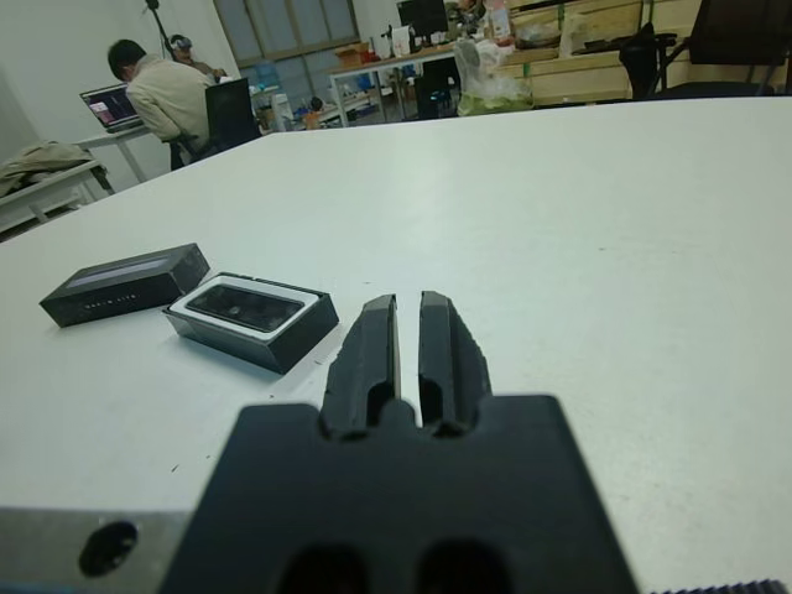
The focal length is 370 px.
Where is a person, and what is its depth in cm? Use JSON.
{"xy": [167, 93], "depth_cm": 185.5}
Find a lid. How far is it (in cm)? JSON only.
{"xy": [125, 282], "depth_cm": 27.5}
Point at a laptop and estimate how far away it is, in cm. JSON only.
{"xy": [109, 108], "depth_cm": 238.6}
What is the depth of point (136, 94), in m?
1.794
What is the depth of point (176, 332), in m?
0.245
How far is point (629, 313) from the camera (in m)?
0.182
